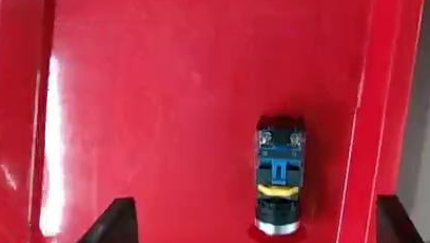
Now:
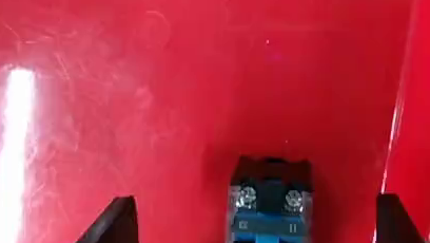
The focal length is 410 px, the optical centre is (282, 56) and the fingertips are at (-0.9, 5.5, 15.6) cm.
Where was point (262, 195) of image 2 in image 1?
[275, 135]
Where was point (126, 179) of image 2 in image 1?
[186, 132]
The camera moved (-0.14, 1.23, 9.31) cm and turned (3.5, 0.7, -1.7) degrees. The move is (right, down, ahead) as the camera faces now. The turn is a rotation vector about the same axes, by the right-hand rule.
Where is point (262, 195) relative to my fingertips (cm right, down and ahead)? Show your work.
Match in image 1: (275, 135)
Lens distortion: small
Without the rotation = (275, 135) rotated by (-3.5, -0.7, 1.7) degrees = (267, 161)
Shift in y = 161 - 195 = -34 px
Pixels from centre = 161 - 56 = 105 px
Depth = (focal length · move down - pixels from centre · move ahead) / shift = (410 · 1.23 - 105 · 9.31) / (-34) = (504.3 - 977.55) / (-34) = -473.25 / (-34) = 13.9 cm
Right of the camera = (x - centre x) · depth / focal length = (262 - 282) · 13.9 / 410 = -0.7 cm
Down from the camera = (y - centre y) · depth / focal length = (195 - 56) · 13.9 / 410 = 4.7 cm
From the fingertips = (right, down, depth) - fingertips = (-0.7, 4.7, 13.9) - (-0.9, 5.5, 15.6) = (0.2, -0.8, -1.7) cm
Is that point where the fingertips would close? yes
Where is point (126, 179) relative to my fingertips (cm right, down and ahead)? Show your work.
Match in image 1: (186, 132)
Lens distortion: small
Without the rotation = (186, 132) rotated by (-3.5, -0.7, 1.7) degrees = (177, 155)
Shift in x = 177 - 126 = 51 px
Pixels from centre = 177 - 282 = -105 px
Depth = (focal length · move right - pixels from centre · move ahead) / shift = (410 · (-0.14) - (-105) · 9.31) / 51 = (-57.4 - (-977.55)) / 51 = 920.15 / 51 = 18.0 cm
Right of the camera = (x - centre x) · depth / focal length = (126 - 282) · 18.0 / 410 = -6.8 cm
Down from the camera = (y - centre y) · depth / focal length = (179 - 56) · 18.0 / 410 = 5.4 cm
From the fingertips = (right, down, depth) - fingertips = (-6.8, 5.4, 18.0) - (-0.9, 5.5, 15.6) = (-5.9, -0.1, 2.4) cm
Is that point where the fingertips would close? no
